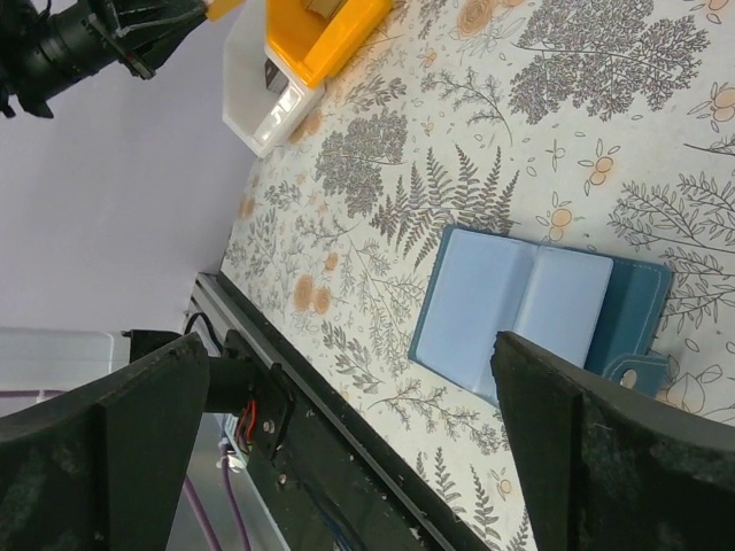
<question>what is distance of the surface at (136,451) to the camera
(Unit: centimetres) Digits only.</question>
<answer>9.9</answer>
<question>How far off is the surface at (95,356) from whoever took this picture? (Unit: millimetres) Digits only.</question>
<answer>459</answer>
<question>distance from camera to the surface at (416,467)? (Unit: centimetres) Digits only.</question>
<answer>35.1</answer>
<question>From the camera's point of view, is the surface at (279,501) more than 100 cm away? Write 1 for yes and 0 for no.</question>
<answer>0</answer>
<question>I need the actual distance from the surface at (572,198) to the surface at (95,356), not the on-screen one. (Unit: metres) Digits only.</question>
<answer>0.429</answer>
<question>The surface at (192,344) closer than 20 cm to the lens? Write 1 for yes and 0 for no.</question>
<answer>1</answer>
